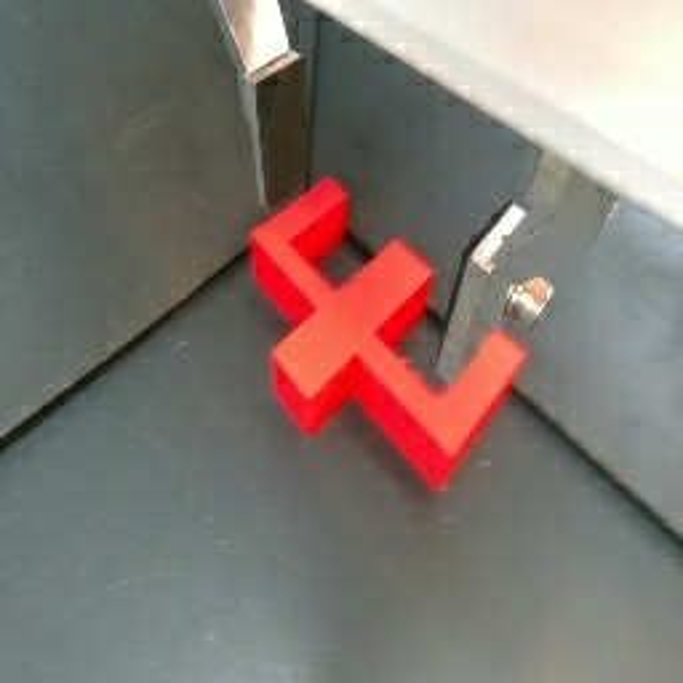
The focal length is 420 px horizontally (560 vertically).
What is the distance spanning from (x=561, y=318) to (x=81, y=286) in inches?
10.54

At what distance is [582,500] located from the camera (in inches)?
8.68

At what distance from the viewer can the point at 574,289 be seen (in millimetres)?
229

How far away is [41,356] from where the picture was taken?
0.724 feet

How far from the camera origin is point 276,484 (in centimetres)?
21.7

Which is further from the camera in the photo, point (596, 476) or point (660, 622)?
point (596, 476)

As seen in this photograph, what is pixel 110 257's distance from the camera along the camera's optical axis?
23.8cm

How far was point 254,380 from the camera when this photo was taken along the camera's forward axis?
24.6cm

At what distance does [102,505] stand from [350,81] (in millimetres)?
254

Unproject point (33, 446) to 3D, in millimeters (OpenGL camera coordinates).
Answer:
(-160, -41, -221)

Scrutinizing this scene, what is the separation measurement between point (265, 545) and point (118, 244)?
6.02 inches

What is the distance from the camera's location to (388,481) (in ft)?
0.72

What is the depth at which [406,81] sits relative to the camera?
0.907 ft

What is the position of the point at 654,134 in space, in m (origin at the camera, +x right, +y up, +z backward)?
(0.046, 0.022, -0.059)

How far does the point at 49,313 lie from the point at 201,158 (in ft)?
0.36

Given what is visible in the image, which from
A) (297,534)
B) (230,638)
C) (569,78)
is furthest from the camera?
(297,534)

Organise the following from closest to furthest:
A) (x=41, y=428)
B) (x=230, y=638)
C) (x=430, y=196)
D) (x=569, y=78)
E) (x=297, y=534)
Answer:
(x=569, y=78) < (x=230, y=638) < (x=297, y=534) < (x=41, y=428) < (x=430, y=196)

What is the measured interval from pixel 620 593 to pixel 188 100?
312mm

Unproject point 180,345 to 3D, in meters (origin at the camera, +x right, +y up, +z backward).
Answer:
(-0.094, 0.000, -0.255)

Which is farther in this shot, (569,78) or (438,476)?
(438,476)

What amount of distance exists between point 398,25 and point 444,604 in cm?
18.2

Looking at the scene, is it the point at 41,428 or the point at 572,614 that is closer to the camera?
the point at 572,614

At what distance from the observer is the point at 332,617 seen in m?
0.19
